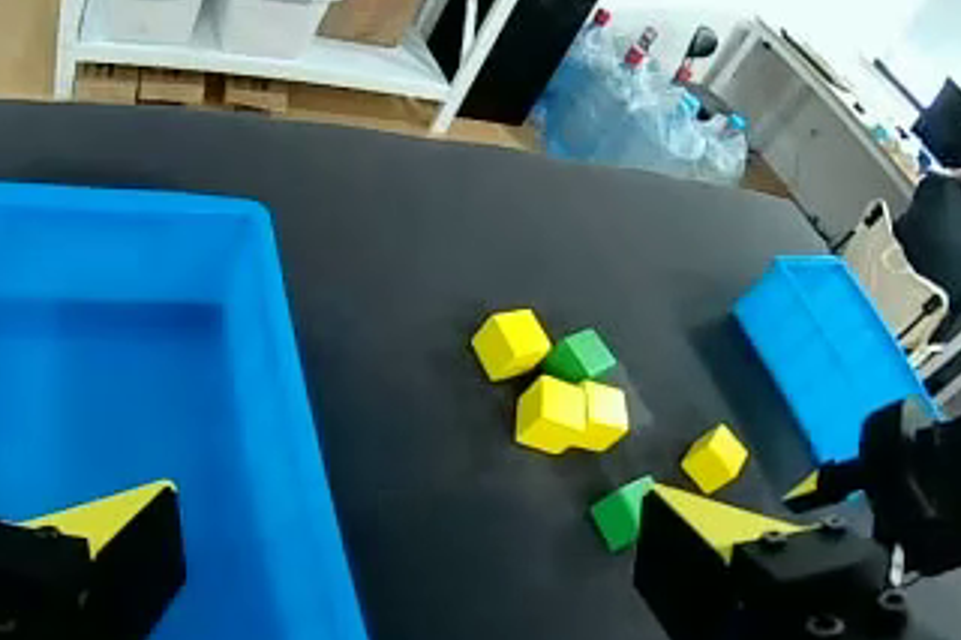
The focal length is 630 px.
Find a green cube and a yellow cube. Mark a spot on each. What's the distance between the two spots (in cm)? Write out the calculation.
Green cube: at (581, 356), depth: about 37.8 cm
Yellow cube: at (509, 341), depth: about 36.4 cm
Difference in the image plane: about 4.9 cm
Depth difference = 37.8 - 36.4 = 1.4 cm
Total distance = sqrt(difference in the image plane^2 + depth difference^2) = sqrt(4.9^2 + 1.4^2) = 5.1 cm
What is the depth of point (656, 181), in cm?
66.7
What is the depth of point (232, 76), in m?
1.643
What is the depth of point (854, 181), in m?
2.487
